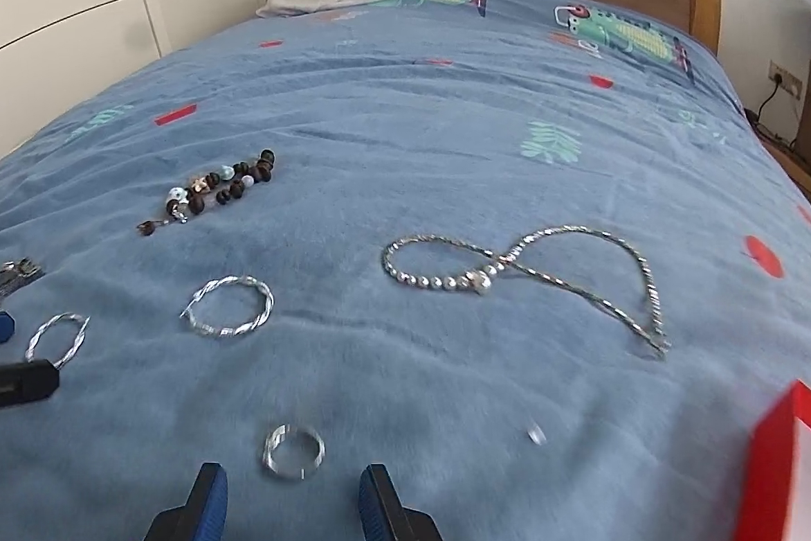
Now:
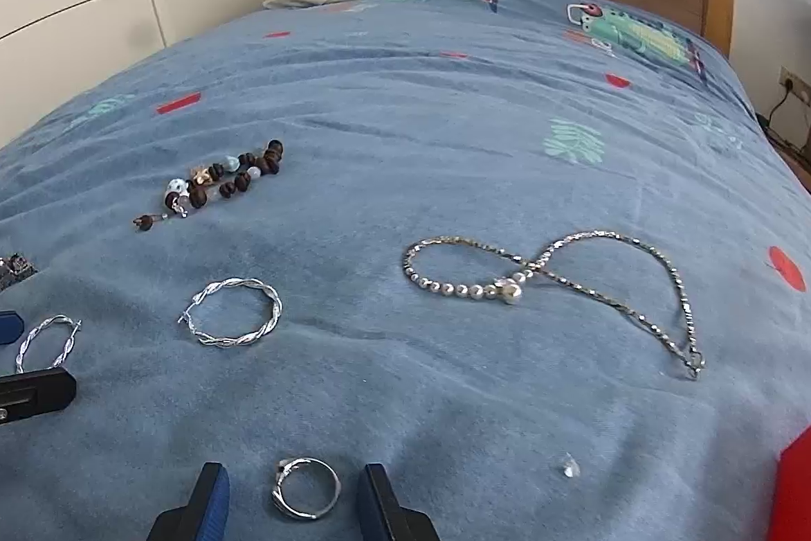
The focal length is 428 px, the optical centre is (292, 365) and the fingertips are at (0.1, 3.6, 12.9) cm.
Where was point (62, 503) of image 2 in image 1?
[76, 480]
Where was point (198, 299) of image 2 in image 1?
[199, 296]
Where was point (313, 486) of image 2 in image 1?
[300, 450]
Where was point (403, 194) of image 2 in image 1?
[385, 197]
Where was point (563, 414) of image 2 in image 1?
[529, 388]
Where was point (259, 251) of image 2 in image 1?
[253, 251]
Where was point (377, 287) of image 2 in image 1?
[359, 282]
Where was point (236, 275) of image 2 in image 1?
[232, 274]
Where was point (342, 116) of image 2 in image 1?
[331, 125]
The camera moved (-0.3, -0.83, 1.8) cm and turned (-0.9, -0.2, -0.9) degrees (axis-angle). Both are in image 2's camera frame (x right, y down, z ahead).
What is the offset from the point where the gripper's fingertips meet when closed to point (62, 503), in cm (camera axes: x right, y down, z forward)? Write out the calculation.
In image 1: (76, 480)
Lens distortion: too large to triangulate
Estimated depth: about 13.5 cm
Right of the camera: about -8.4 cm
Down from the camera: about 5.0 cm
From the fingertips = (right, down, depth) - fingertips = (-8.4, 5.0, 13.5) - (0.1, 3.6, 12.9) = (-8.5, 1.4, 0.6) cm
Is that point where the fingertips would close? no
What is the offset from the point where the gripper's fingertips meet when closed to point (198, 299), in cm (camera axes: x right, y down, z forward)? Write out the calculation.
In image 1: (199, 296)
Lens distortion: too large to triangulate
Estimated depth: about 17.9 cm
Right of the camera = (x - centre x) * depth / focal length = (198 - 292) * 17.9 / 428 = -3.9 cm
Down from the camera = (y - centre y) * depth / focal length = (299 - 365) * 17.9 / 428 = -2.8 cm
From the fingertips = (right, down, depth) - fingertips = (-3.9, -2.8, 17.9) - (0.1, 3.6, 12.9) = (-4.0, -6.4, 5.0) cm
Is that point where the fingertips would close? no
